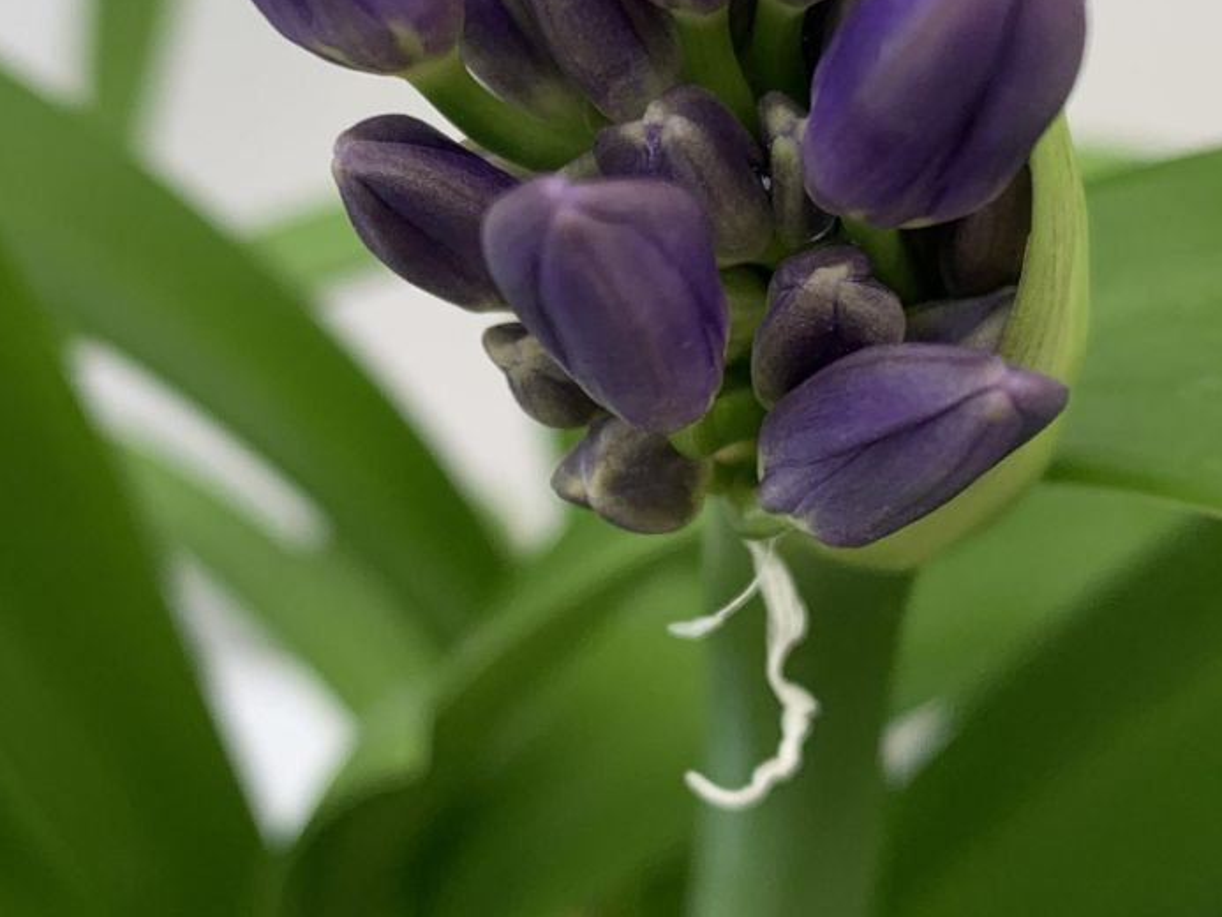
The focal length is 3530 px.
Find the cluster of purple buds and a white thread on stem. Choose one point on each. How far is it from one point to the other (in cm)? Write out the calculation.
Cluster of purple buds: pixel (688, 37), depth: about 18.1 cm
White thread on stem: pixel (780, 681), depth: about 18.9 cm
Offset across the image: about 3.4 cm
Depth offset = 18.9 - 18.1 = 0.8 cm
Distance = sqrt(offset across the image^2 + depth offset^2) = sqrt(3.4^2 + 0.8^2) = 3.5 cm
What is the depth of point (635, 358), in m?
0.168
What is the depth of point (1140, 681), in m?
0.261
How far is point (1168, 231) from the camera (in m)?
0.210
